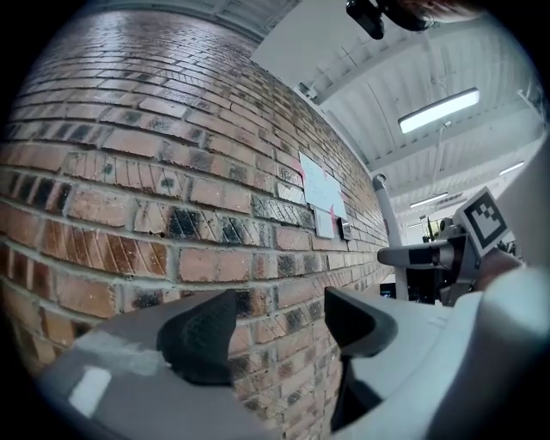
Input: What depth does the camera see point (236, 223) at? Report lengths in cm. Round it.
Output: About 22 centimeters from the camera.
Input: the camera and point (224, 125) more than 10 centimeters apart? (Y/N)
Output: Y
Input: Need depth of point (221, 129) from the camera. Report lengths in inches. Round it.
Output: The depth is 10 inches.
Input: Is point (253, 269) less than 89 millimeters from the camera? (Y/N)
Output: N
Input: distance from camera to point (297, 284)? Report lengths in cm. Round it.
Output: The camera is 27 centimeters from point (297, 284).
